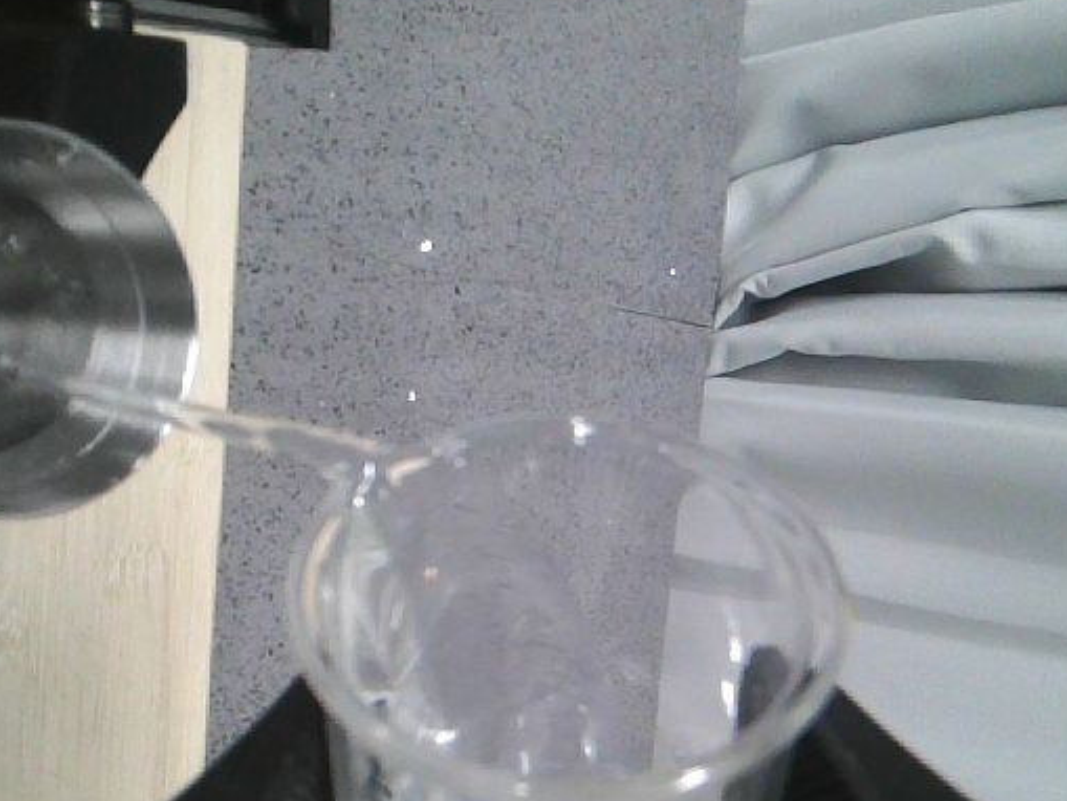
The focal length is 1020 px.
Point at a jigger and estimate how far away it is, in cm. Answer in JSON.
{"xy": [38, 273], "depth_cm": 13.7}
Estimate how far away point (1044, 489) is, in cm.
47.9
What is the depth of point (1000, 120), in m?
0.493
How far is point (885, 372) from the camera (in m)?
0.517
